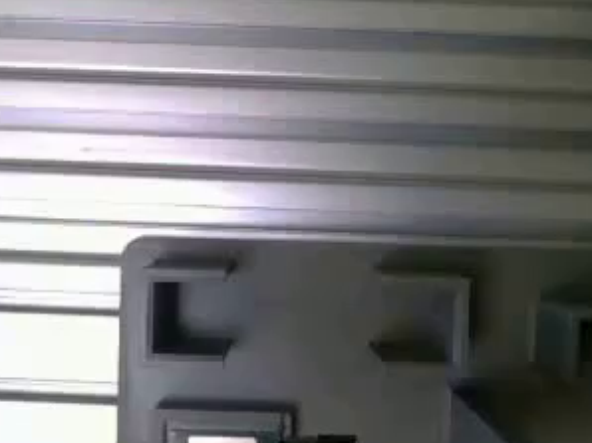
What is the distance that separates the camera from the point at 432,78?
34.6cm

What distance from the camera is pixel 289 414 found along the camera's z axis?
0.338 metres

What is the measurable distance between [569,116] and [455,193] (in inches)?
2.35

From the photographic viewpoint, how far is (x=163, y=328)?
0.319m

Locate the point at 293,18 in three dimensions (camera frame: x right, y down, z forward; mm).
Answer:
(-2, -88, 343)

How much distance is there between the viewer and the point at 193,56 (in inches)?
13.42

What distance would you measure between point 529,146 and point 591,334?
0.277 feet

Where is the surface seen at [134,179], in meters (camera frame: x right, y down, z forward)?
(-0.071, -0.018, 0.341)

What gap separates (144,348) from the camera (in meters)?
0.297

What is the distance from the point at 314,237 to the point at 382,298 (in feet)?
0.130

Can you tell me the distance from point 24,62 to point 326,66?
5.19 inches

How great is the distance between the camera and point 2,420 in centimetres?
34.2

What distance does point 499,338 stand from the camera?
0.343 metres

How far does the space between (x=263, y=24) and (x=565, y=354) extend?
185 millimetres

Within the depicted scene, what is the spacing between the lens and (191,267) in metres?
0.309

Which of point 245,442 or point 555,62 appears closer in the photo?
point 245,442

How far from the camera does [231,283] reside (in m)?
0.337

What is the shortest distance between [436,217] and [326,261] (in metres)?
0.052

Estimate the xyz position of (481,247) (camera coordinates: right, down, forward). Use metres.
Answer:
(0.080, 0.011, 0.343)
